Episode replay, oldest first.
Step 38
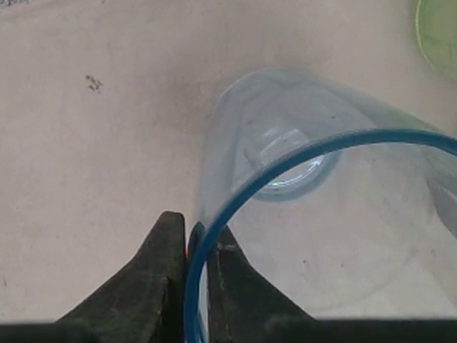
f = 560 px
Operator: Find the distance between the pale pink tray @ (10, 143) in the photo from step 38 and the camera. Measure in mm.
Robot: 260 mm
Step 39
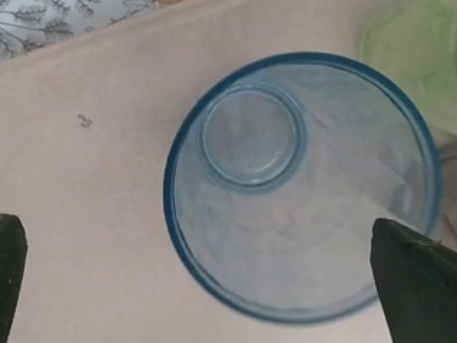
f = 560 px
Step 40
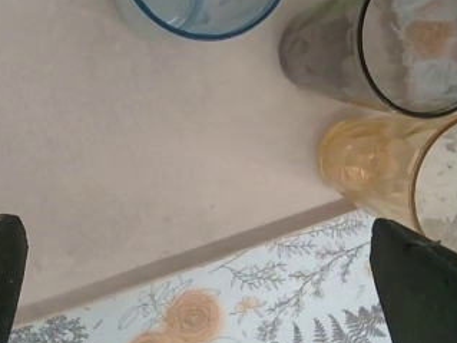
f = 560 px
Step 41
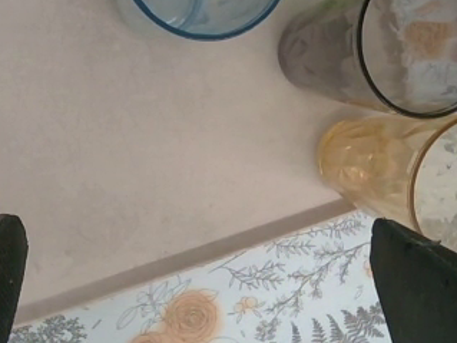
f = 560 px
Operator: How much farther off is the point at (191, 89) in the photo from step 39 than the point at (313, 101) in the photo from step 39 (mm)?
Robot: 119 mm
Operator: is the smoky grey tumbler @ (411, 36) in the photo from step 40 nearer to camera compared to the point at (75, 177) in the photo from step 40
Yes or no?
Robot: yes
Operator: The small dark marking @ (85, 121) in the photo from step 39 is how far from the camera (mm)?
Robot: 297 mm
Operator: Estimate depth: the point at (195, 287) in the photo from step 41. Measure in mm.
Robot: 426 mm
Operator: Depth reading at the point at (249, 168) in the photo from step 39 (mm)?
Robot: 310 mm
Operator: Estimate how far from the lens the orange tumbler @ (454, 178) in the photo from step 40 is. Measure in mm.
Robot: 318 mm
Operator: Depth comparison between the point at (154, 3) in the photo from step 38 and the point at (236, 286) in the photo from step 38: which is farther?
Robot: the point at (154, 3) in the photo from step 38
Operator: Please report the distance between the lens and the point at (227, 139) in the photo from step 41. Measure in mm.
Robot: 412 mm
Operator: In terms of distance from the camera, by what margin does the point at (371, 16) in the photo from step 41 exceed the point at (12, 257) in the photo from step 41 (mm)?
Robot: 149 mm
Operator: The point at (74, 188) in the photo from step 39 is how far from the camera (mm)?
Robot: 303 mm
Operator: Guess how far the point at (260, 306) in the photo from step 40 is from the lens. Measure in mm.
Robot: 443 mm
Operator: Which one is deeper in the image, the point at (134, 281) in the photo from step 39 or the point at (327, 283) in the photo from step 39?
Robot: the point at (134, 281) in the photo from step 39
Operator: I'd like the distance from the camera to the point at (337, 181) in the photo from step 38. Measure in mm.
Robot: 258 mm
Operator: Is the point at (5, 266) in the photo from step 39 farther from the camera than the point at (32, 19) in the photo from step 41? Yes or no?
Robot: no
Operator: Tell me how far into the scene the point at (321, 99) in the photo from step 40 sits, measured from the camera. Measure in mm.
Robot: 429 mm
